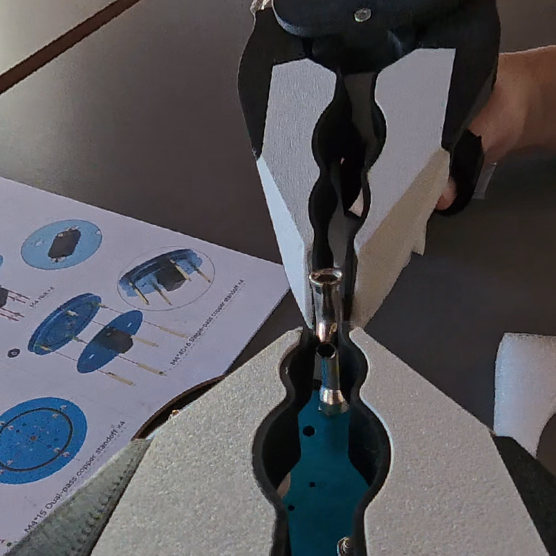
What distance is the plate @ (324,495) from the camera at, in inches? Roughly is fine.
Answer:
6 inches
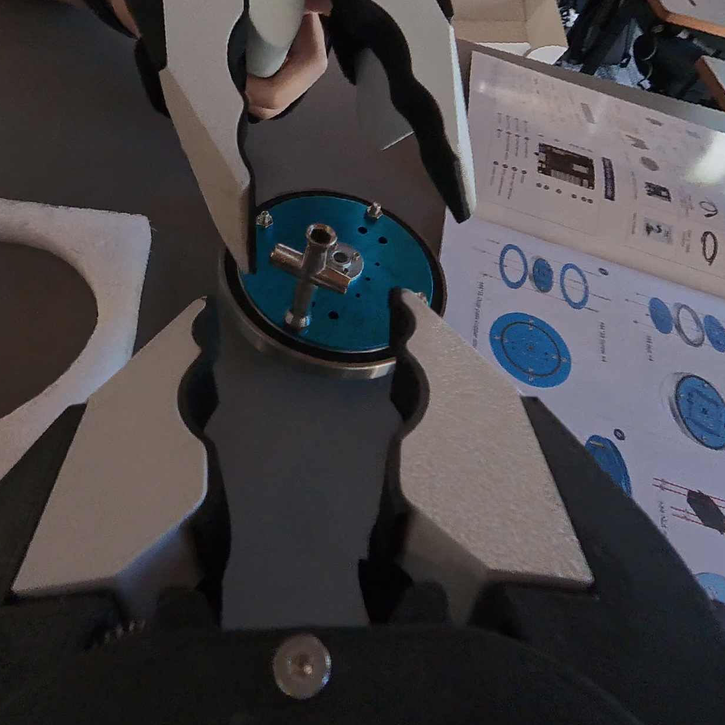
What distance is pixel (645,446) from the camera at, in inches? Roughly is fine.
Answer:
9 inches
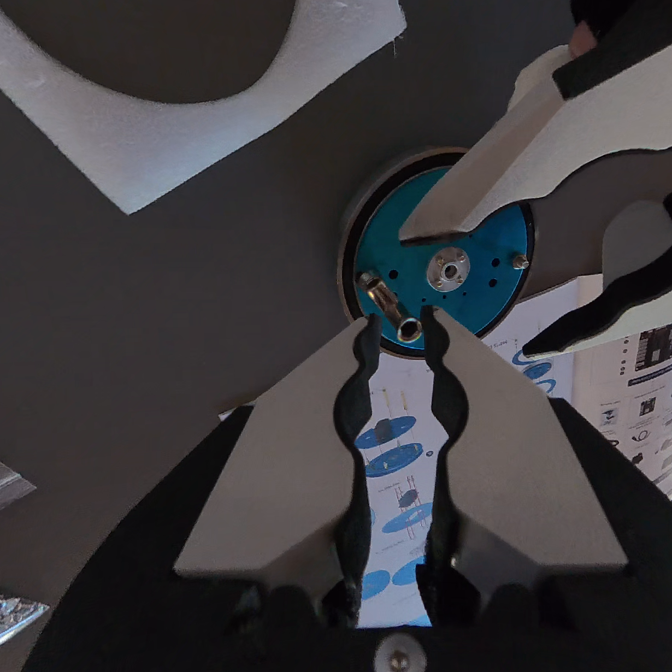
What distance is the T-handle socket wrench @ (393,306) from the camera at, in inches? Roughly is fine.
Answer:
6 inches
